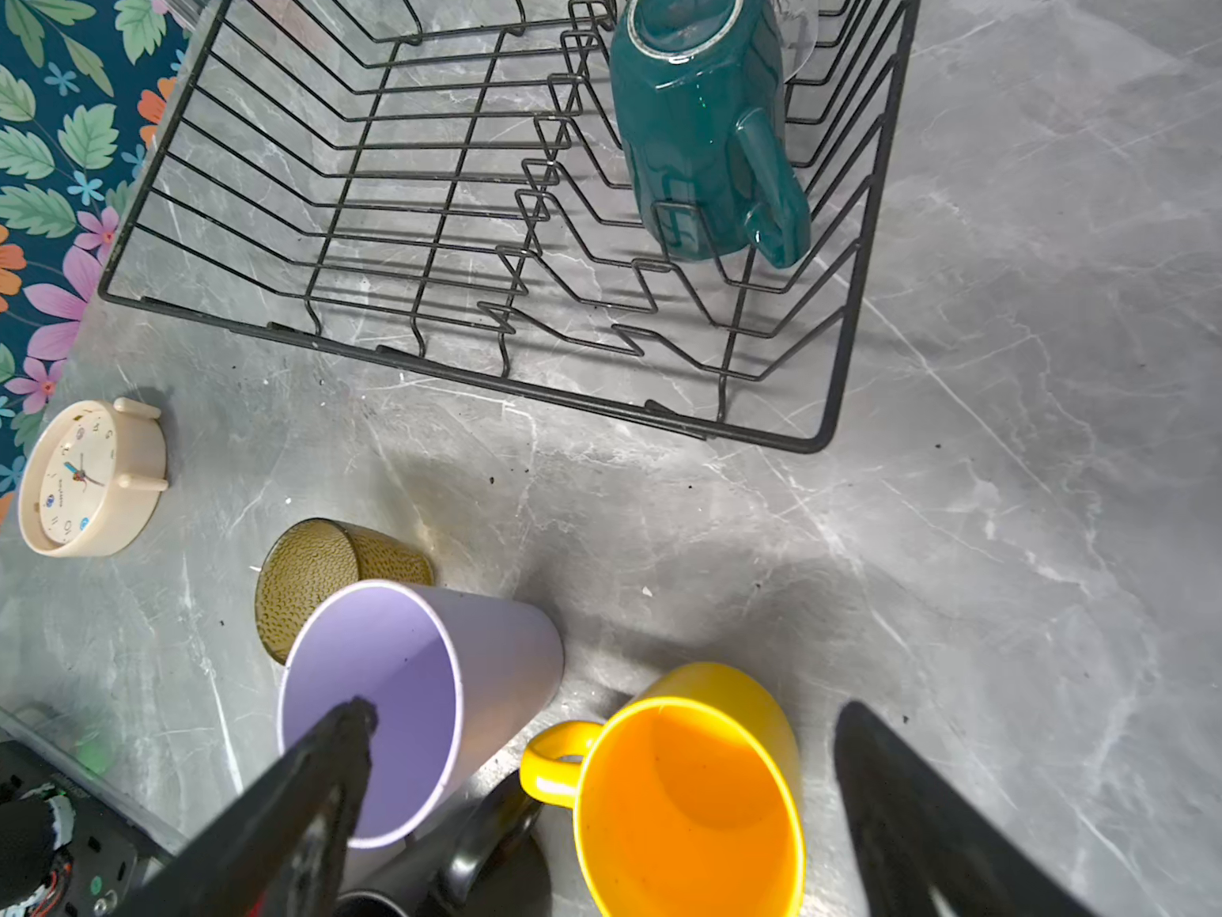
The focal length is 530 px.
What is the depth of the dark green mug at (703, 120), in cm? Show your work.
True size ≈ 7.1 cm
Edge pixels: (621, 135), (784, 107)
Size in the image = √((784 - 621)² + (135 - 107)²) = 165 px
Depth = focal length · true size / size in the image = 530 · 7.1 / 165 = 22.8 cm
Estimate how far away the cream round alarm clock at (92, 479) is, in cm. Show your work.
True size ≈ 12.8 cm
Edge pixels: (90, 400), (94, 555)
Size in the image = √((94 - 90)² + (555 - 400)²) = 155 px
Depth = focal length · true size / size in the image = 530 · 12.8 / 155 = 43.8 cm
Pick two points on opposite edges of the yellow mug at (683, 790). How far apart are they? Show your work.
True size ≈ 10.8 cm
Edge pixels: (525, 790), (799, 790)
Size in the image = 799 - 525 = 274 px
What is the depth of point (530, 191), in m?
0.396
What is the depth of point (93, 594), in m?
0.458
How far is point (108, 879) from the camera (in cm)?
36.8
